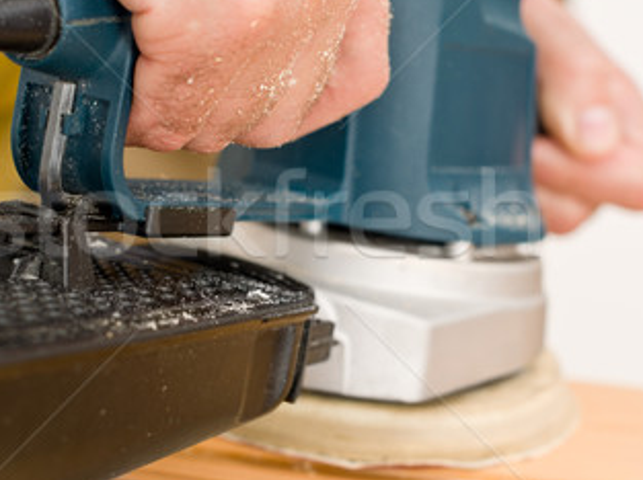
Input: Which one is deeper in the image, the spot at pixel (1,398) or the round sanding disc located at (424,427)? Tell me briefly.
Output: Farther: the round sanding disc located at (424,427)
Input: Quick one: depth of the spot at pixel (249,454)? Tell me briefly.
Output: 595 mm.
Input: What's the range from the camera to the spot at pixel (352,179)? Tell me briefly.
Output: 594 mm or so.
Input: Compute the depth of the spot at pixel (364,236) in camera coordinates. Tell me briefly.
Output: Roughly 607 mm from the viewpoint.
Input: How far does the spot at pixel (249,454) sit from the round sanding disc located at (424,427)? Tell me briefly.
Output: approx 63 mm
